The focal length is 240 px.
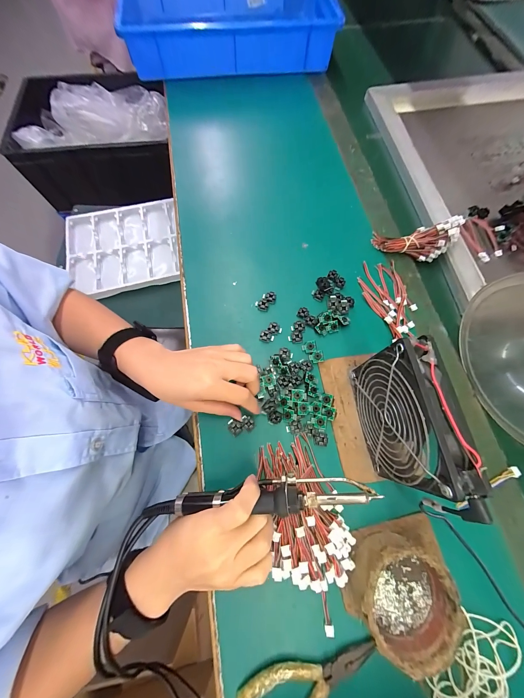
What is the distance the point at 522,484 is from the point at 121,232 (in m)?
0.974

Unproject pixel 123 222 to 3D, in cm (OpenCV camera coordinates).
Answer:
(-40.8, -37.2, 72.0)

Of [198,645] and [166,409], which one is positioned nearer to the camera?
[166,409]

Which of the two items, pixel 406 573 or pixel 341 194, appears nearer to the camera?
pixel 406 573

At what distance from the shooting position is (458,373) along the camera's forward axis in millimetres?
320

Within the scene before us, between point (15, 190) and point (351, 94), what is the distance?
109.7cm

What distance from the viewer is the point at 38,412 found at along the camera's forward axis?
19.6 cm

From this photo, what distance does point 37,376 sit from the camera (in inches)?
8.17

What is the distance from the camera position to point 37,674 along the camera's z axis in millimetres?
207

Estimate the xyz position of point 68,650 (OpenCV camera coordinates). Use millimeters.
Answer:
(-168, 262, 212)

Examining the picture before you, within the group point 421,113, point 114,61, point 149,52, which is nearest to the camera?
point 149,52

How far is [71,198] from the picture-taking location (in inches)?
33.39

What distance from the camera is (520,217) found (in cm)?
40.0

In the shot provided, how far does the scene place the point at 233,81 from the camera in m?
0.523

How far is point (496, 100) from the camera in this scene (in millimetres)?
534

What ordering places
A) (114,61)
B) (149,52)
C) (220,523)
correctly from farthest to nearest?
(114,61) → (149,52) → (220,523)

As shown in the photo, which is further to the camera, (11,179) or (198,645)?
(11,179)

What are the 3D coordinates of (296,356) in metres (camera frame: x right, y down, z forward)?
(0.045, 0.010, 0.318)

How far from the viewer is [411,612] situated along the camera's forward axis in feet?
0.764

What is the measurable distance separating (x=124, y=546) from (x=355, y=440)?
256 mm

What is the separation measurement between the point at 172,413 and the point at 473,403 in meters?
0.426

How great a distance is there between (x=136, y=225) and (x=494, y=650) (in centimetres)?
102.9

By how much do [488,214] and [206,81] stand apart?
0.632 meters
